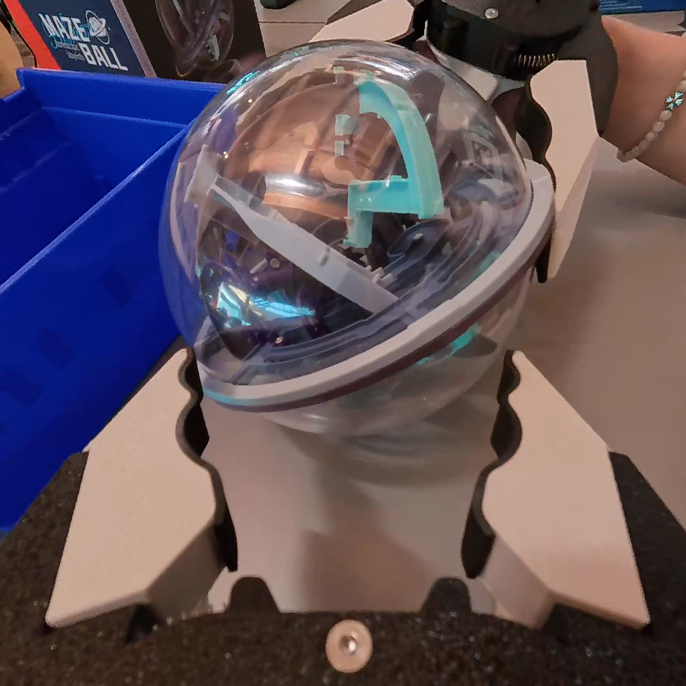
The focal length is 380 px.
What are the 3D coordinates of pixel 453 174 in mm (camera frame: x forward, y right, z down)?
(128, 36, -53)

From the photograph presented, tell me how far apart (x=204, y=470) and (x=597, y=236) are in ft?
1.041

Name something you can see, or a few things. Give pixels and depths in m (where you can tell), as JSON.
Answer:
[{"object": "grey table", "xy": [625, 373], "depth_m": 0.217}, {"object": "blue bin", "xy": [21, 250]}, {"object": "maze ball", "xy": [340, 225], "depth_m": 0.120}]

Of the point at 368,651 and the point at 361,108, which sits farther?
the point at 361,108

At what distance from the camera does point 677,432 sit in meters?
0.191

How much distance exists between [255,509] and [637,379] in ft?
0.745

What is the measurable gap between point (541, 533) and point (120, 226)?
233 mm

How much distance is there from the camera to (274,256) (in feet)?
0.399

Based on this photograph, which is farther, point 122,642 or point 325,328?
point 325,328

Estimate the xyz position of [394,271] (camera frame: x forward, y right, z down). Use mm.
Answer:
(117, 16, -20)

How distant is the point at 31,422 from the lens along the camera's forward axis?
19.6 cm

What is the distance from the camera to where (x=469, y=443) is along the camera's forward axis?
0.665ft

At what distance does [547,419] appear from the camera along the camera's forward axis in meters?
0.093

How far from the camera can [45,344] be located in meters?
0.191

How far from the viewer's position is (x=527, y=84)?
17.7cm

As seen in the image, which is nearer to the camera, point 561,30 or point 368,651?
point 368,651

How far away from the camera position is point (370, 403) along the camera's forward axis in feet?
0.421

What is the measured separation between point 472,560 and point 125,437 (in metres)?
0.081
